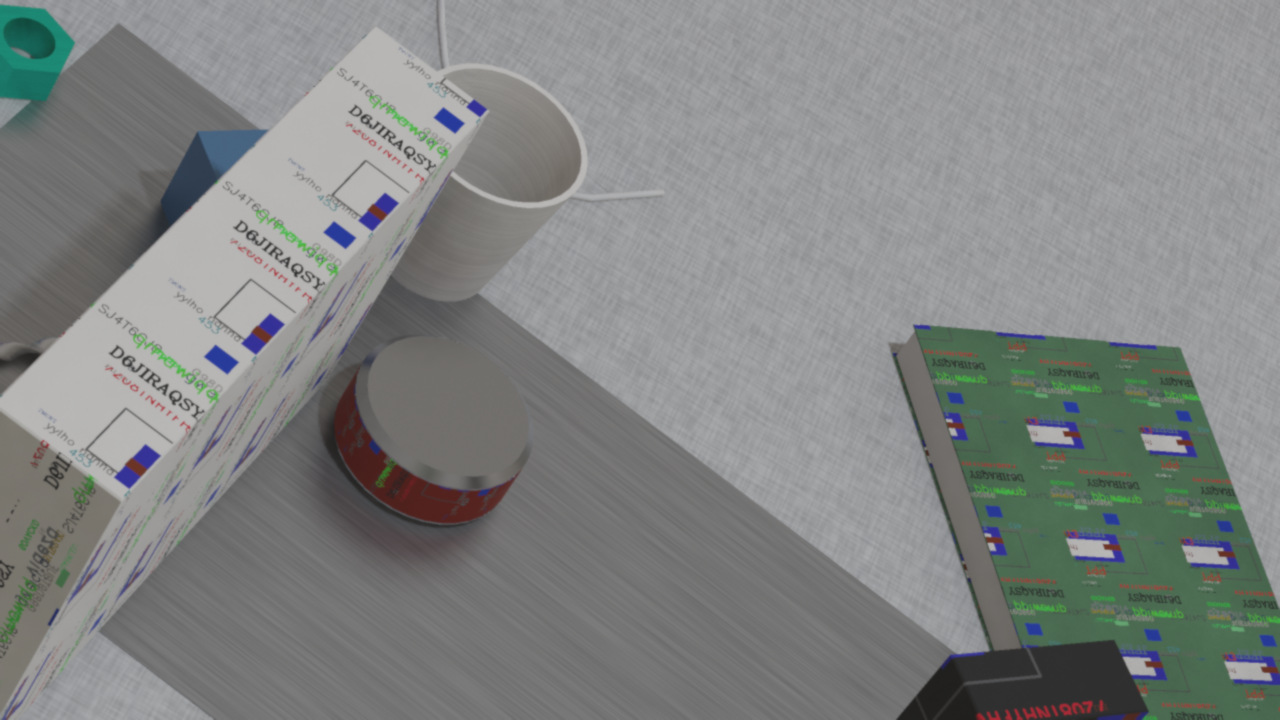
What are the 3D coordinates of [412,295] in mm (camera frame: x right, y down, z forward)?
(-105, -30, 1948)

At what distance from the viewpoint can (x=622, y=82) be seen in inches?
82.70

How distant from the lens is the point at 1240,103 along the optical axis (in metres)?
2.303

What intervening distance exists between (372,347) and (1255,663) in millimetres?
446

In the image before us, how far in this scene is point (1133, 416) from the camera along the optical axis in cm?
207.1

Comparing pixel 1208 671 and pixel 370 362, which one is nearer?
pixel 370 362

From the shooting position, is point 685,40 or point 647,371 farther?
point 685,40

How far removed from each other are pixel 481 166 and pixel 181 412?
41.1 centimetres

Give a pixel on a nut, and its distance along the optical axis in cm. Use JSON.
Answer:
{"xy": [36, 42], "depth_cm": 193.3}

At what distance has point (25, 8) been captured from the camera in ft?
6.321

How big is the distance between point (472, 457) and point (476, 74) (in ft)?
0.630

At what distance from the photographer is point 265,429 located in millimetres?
1805

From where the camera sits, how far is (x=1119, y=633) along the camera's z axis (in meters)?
1.973

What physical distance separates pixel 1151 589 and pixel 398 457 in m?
0.389

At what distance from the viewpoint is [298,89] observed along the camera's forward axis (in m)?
2.000

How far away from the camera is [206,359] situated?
1608mm

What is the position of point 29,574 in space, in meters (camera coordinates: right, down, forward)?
(-0.230, 0.081, 1.594)

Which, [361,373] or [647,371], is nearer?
[361,373]
